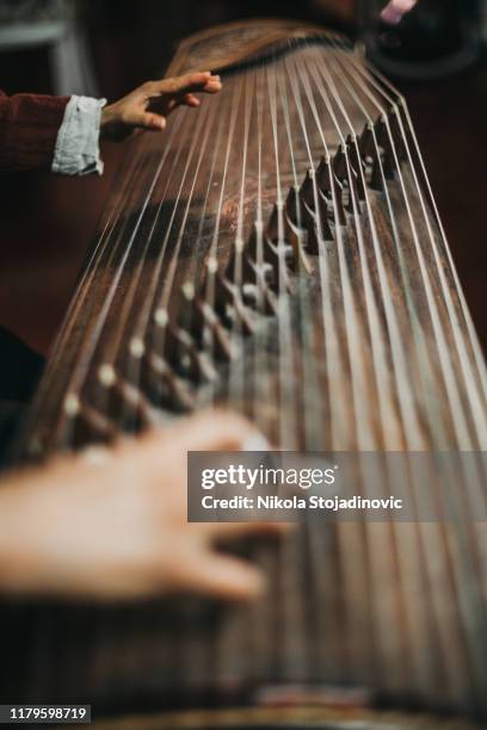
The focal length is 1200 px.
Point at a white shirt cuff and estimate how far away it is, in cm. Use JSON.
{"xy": [79, 138], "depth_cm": 159.5}
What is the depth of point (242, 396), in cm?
120.2
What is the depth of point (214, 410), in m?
1.19
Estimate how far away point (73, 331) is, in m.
1.36
